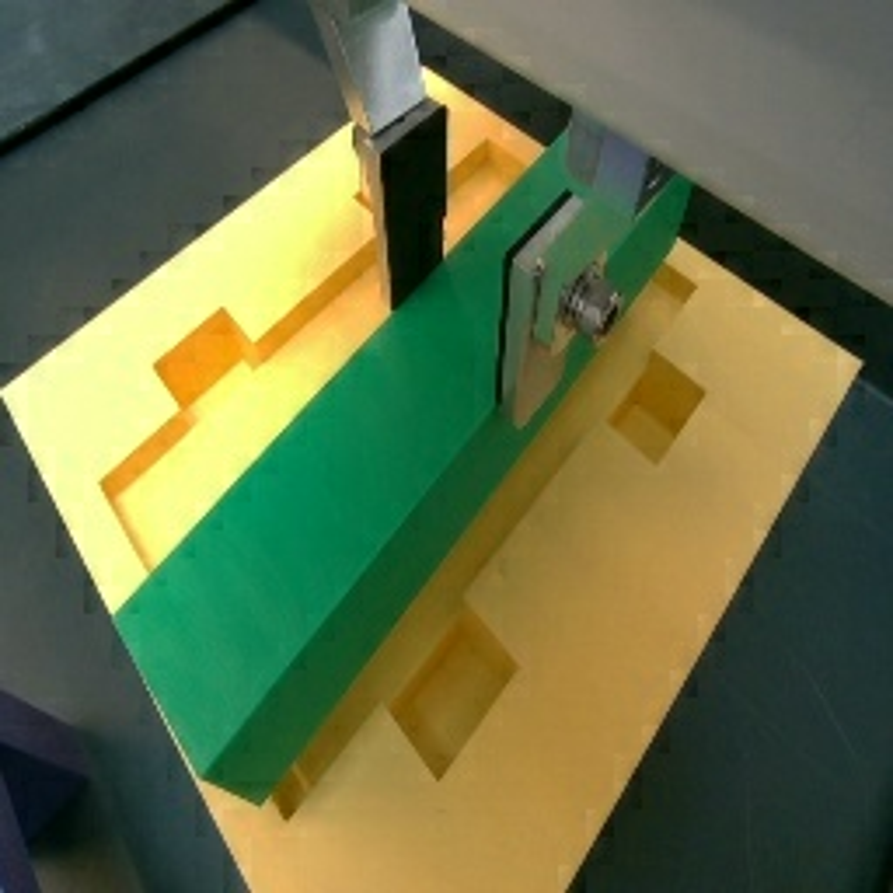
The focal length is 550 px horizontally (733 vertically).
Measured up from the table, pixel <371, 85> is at 14.3 centimeters.
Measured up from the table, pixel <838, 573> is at 0.0 centimeters.
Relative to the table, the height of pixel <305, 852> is 5.4 centimeters.
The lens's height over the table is 21.0 centimeters.
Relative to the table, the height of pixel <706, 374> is 5.4 centimeters.
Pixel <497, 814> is 5.4 centimeters above the table.
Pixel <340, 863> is 5.4 centimeters above the table.
